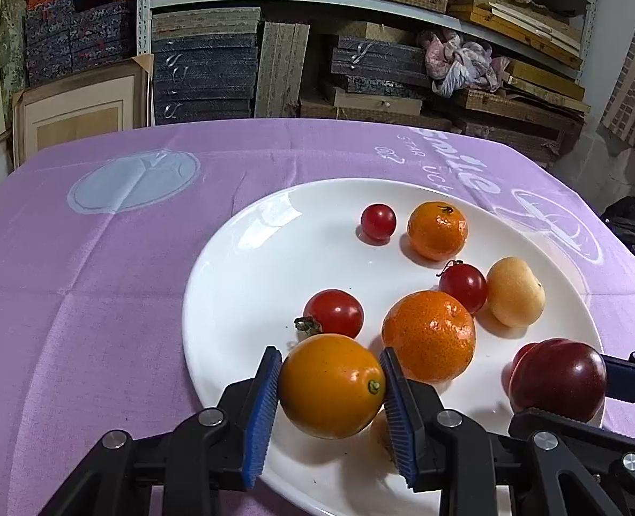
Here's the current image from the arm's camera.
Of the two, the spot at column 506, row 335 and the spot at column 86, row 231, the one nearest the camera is the spot at column 506, row 335.
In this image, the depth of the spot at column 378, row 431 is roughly 133 millimetres.
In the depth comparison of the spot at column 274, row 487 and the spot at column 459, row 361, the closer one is the spot at column 274, row 487.
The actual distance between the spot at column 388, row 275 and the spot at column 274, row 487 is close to 163 millimetres.
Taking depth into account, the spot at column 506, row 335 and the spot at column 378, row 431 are 117 millimetres apart.
